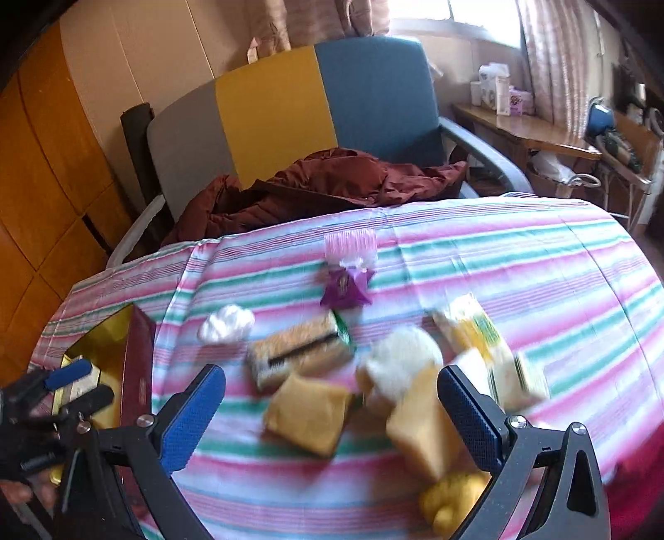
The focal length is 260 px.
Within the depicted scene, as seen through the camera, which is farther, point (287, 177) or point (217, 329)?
point (287, 177)

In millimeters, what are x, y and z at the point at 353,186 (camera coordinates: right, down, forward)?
(44, -202, 467)

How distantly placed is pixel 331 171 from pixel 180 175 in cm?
73.2

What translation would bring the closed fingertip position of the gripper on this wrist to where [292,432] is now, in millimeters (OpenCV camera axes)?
(-32, 77, 52)

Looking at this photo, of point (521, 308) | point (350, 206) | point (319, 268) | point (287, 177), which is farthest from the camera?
point (287, 177)

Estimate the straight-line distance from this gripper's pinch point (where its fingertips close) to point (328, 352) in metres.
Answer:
0.111

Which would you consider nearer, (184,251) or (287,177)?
(184,251)

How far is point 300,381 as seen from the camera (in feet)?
0.681

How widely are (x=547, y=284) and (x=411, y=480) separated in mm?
280

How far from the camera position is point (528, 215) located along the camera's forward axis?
1.060 ft

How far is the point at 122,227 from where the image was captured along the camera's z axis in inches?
41.05

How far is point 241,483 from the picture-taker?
17.5cm

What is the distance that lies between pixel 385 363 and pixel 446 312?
0.091 metres

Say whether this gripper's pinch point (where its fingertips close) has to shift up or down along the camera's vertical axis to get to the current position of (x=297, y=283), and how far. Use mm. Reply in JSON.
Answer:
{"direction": "up", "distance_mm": 46}

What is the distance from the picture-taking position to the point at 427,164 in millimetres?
776

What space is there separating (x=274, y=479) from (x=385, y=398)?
124mm

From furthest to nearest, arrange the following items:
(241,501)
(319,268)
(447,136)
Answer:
(447,136)
(319,268)
(241,501)

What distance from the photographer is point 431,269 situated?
296 millimetres

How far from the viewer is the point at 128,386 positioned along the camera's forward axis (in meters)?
0.210

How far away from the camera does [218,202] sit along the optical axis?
549mm

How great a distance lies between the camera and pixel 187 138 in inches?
28.68

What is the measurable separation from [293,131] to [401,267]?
68.8cm

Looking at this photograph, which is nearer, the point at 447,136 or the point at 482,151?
the point at 482,151

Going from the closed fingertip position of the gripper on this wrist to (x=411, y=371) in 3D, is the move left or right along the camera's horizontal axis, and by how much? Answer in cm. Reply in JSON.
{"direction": "right", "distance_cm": 6.2}

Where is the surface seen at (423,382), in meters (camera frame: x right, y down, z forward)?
(0.069, 0.068, 0.172)

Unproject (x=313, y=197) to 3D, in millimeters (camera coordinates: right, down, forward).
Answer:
(-32, -176, 457)

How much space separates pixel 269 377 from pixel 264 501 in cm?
12.1
